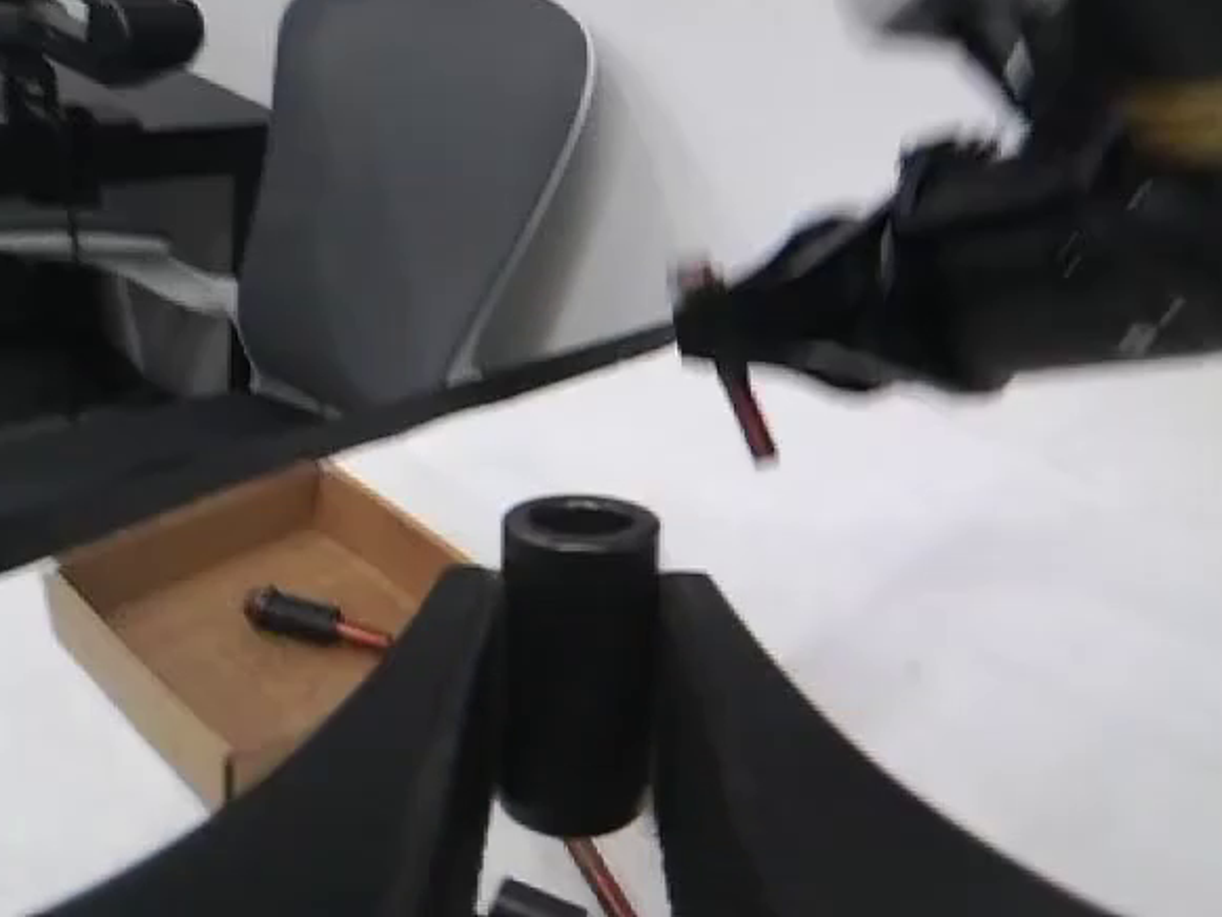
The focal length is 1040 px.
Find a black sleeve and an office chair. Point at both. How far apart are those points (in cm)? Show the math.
Black sleeve: pixel (579, 690), depth ~ 10.6 cm
Office chair: pixel (406, 181), depth ~ 106.6 cm
Difference across the image ~ 27.7 cm
Depth difference = 106.6 - 10.6 = 96.0 cm
Total distance = sqrt(difference across the image**2 + depth difference**2) = sqrt(27.7**2 + 96.0**2) = 99.9 cm
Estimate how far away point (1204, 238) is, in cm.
25.5
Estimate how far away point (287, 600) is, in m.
0.51
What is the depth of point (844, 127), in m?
0.82
